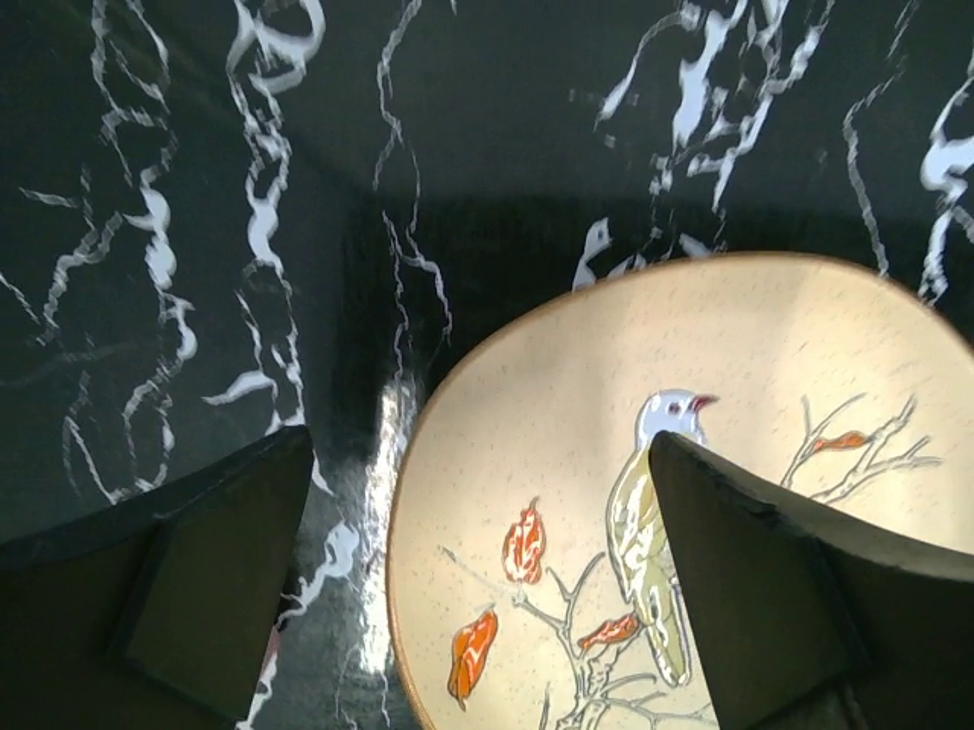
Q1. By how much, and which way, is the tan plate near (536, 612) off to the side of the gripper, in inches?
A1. Right by 0.7 in.

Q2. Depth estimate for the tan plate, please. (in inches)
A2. ~7.7 in.

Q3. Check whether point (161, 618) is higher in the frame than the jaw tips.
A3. No.

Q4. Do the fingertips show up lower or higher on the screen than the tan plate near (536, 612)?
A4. Higher.

